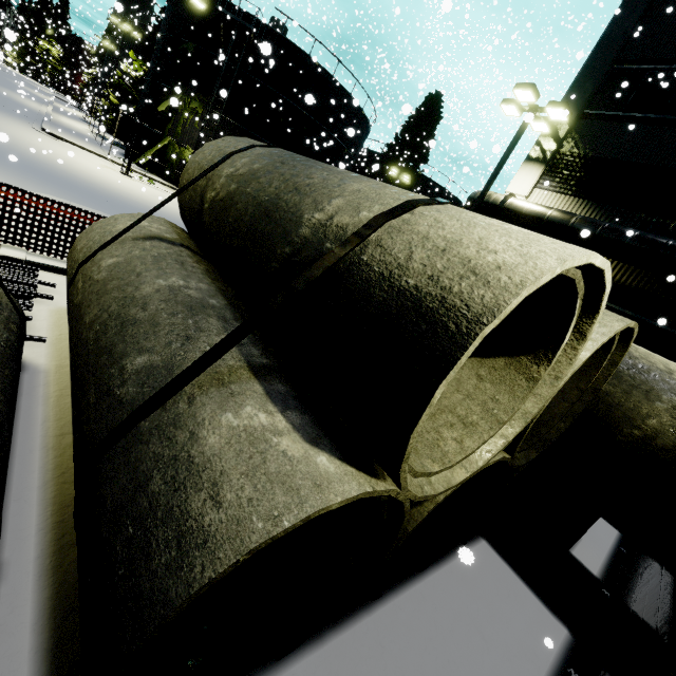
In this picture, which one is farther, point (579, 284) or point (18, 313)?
point (18, 313)

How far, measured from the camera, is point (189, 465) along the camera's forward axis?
185cm

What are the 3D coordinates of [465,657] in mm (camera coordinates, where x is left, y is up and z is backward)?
(-1303, -3270, -3459)

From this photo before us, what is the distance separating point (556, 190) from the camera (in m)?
12.9

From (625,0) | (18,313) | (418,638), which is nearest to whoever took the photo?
(418,638)

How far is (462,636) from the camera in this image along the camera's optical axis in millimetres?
3652

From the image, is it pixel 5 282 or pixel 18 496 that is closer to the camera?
pixel 18 496

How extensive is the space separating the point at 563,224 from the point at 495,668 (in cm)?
1210

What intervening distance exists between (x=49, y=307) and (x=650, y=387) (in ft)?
28.6

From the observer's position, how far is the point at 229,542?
153cm

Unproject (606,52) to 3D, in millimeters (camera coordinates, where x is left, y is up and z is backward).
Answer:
(-9755, 10368, -12266)

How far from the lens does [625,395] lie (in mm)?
4520

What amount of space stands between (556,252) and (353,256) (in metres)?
1.20

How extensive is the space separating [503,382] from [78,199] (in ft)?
47.0

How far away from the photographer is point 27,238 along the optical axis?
6078mm

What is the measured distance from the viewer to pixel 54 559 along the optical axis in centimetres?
256

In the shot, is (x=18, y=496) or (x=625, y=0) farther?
(x=625, y=0)

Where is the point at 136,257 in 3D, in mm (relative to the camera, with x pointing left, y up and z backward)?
(2324, 933, -3904)

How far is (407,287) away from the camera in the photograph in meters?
2.00

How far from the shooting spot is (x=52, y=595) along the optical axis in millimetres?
2377

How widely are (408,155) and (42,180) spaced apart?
30.8 meters

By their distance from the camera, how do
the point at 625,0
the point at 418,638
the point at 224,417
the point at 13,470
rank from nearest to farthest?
the point at 224,417, the point at 13,470, the point at 418,638, the point at 625,0

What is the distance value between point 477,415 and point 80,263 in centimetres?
496
